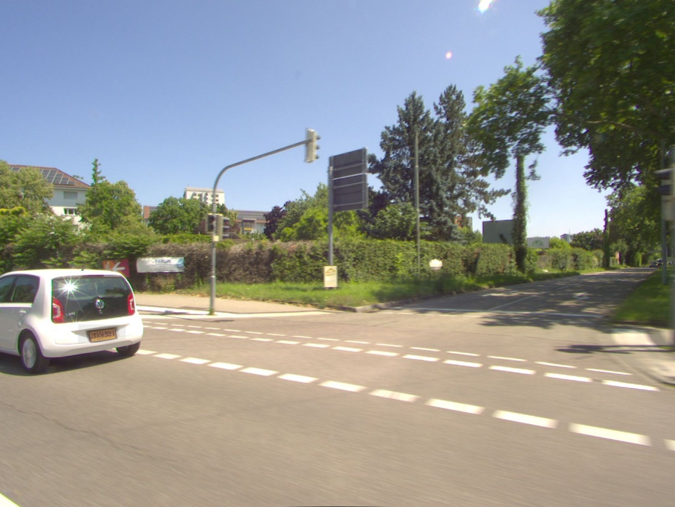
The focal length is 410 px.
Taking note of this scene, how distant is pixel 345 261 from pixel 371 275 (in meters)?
2.14

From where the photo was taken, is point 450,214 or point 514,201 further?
point 514,201

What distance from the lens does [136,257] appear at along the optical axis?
19.9 meters

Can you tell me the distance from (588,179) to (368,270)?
29.6 meters

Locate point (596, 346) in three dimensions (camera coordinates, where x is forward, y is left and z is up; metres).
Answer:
(8.03, -5.03, -1.72)

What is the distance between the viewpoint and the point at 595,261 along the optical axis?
67.5m

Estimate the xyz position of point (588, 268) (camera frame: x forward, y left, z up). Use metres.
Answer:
(61.54, -37.18, -2.21)

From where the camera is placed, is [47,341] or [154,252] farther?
[154,252]

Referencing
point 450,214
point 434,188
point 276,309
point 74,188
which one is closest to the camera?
point 276,309

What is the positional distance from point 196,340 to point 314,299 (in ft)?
23.7

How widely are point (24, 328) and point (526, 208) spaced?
41.7 metres

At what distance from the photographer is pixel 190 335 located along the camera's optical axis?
9.29 m

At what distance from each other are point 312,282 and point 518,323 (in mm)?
11953

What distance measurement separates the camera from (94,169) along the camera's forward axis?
44412 millimetres

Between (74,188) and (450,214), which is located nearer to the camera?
(450,214)

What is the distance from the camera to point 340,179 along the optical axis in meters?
17.7

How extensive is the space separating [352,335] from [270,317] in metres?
4.45

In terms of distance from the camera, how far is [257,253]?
2050cm

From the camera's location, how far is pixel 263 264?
20.5m

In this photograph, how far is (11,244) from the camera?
70.3 feet

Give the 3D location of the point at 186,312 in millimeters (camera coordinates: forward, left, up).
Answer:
(13985, 5124, -1904)

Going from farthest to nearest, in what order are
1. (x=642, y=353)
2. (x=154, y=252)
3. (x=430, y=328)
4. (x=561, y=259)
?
(x=561, y=259)
(x=154, y=252)
(x=430, y=328)
(x=642, y=353)

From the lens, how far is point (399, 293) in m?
16.6
